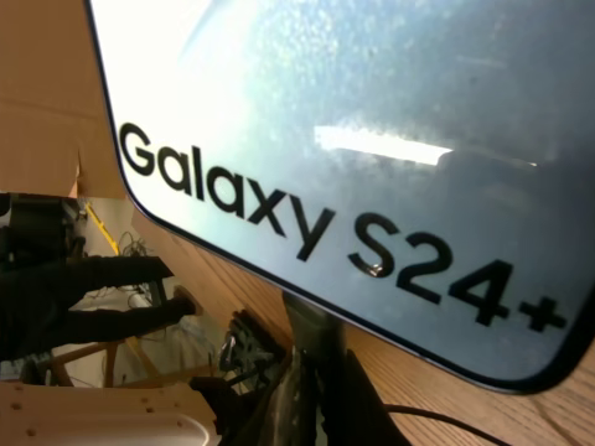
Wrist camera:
* **closer to viewer the surface at (387, 372) vs the surface at (82, 46):** surface at (387, 372)
* **Euclidean the surface at (81, 245)–the surface at (249, 208) (meters):** 3.431
* **3D distance between the surface at (82, 46) and the surface at (475, 315) (meters):** 0.794
